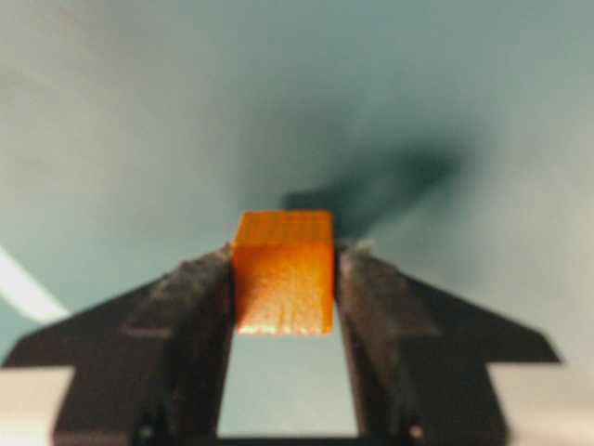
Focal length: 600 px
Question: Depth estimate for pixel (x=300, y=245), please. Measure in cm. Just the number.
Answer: 13.6

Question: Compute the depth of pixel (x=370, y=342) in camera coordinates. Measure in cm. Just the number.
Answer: 10.8

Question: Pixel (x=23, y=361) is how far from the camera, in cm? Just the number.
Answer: 8.3

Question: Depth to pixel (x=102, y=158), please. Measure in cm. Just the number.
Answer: 19.4

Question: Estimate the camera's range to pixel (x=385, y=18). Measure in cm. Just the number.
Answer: 16.4

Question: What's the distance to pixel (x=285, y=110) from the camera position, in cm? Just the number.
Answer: 17.8

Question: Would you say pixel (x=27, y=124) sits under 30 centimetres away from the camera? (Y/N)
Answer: Y

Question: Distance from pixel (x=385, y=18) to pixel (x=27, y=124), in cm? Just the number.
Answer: 11.7

